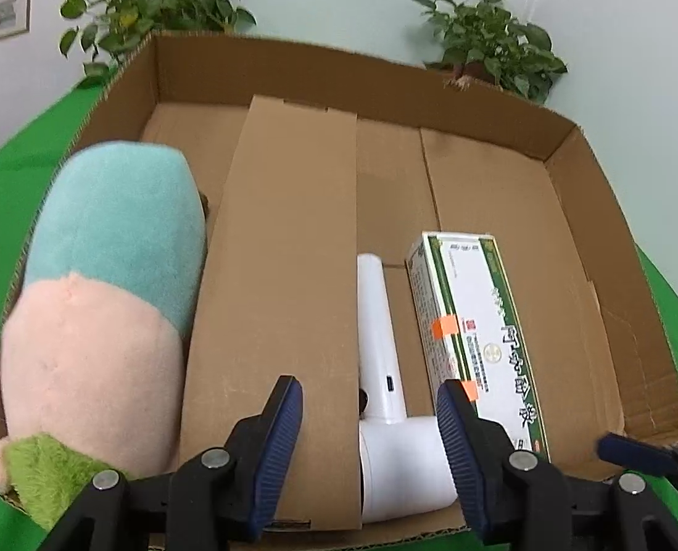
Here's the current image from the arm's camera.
Does the camera see the point at 414,251 from a shorter distance than the point at 324,508?
no

Distance of the point at 169,358 relative to the point at 543,76?
The distance is about 45.6 inches.

Along the viewing direction, how far away is the point at 246,94?
12.8 inches.

Is the point at 111,26 set back farther from the camera than the point at 543,76?
no

Compute the depth of the point at 495,387 in camera coordinates.
Depth: 8.7 inches.

Can you tell how far the point at 169,358 is from the camera?
The point at 169,358 sits about 5.4 inches away.

How much is the distance from the point at 414,251 to the point at 111,26?
roughly 35.5 inches

